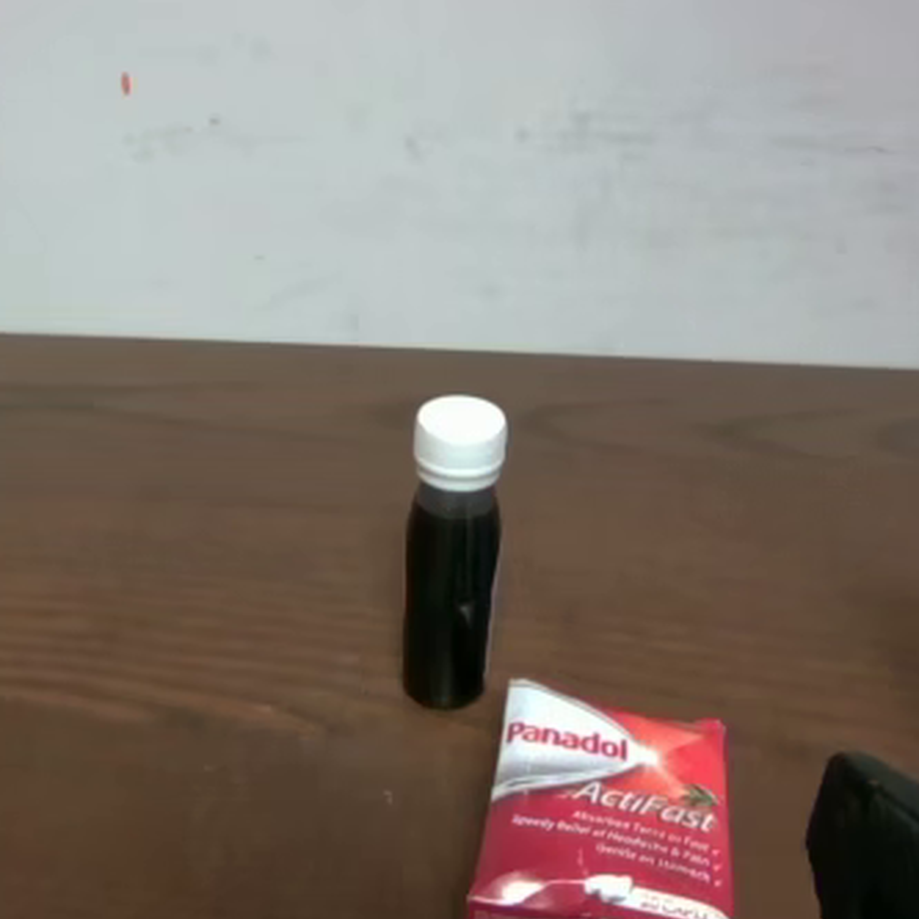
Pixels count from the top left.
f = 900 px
Ranked by vertical place in the image, with rank 1 nearest the top edge, which of the red Panadol packet at 600,895 or the white cap at 459,426 has the lower-numbered rank?
[A] the red Panadol packet [B] the white cap
Answer: [B] the white cap
To push the red Panadol packet at 600,895 out of the shot without it ever being centred, should the camera turn right or left?
[A] right [B] left
Answer: [B] left
If a cursor that belongs on the red Panadol packet at 600,895 sat on the white cap at 459,426 instead, which way would it be off, right or left?
[A] right [B] left
Answer: [B] left
